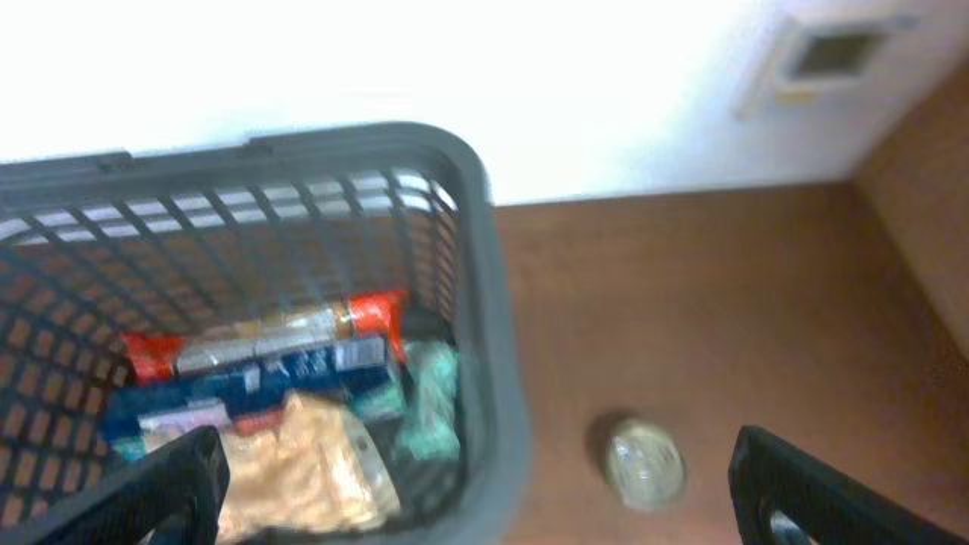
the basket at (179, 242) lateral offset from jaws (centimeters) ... left by 26.7
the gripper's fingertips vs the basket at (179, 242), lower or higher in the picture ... lower
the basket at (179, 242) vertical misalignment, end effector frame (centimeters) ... down by 8.4
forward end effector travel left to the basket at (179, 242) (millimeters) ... 327
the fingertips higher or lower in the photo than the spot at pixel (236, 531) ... higher
